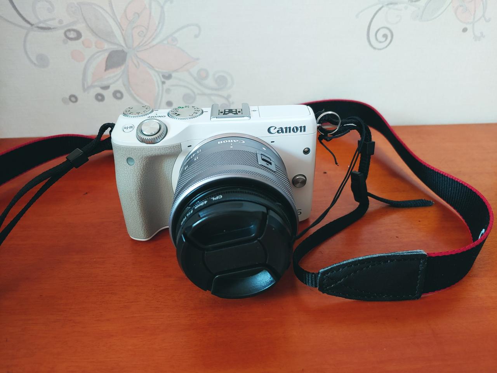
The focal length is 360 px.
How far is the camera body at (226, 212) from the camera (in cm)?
18.7
